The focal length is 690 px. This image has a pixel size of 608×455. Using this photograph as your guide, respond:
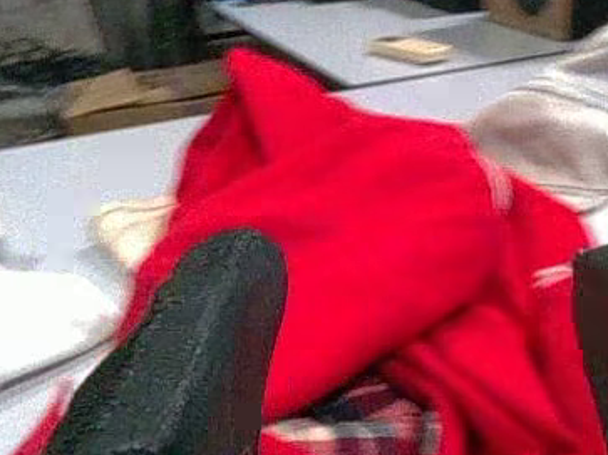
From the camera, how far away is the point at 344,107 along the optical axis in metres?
0.49

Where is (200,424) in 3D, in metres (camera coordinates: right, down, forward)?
(-0.010, 0.019, 0.065)

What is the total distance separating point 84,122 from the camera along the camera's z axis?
1310 mm

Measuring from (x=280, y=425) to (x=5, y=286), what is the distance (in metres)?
0.24

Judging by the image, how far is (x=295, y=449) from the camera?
0.20 meters

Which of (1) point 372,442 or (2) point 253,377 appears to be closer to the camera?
(2) point 253,377

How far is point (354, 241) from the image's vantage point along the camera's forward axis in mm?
313

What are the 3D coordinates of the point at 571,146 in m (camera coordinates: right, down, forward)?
(0.163, -0.049, 0.397)

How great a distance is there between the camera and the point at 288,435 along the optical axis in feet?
0.76

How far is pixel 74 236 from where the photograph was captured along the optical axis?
523mm

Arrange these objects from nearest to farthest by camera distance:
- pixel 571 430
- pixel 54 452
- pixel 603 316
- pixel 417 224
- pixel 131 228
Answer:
pixel 54 452
pixel 603 316
pixel 571 430
pixel 417 224
pixel 131 228

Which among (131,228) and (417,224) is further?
(131,228)

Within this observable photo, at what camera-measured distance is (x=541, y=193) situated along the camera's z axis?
1.162 ft

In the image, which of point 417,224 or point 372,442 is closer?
point 372,442

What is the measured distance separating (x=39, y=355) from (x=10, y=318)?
2.6 centimetres

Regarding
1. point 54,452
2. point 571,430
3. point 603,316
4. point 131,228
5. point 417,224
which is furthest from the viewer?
point 131,228

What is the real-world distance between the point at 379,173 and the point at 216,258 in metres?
0.28

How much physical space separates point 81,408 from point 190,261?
0.090 feet

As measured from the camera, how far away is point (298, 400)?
0.794 feet

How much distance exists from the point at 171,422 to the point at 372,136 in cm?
34.0

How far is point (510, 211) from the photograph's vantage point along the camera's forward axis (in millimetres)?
346

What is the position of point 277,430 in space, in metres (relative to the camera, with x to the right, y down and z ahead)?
(-0.009, 0.070, 0.235)

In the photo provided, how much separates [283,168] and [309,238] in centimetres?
6.8
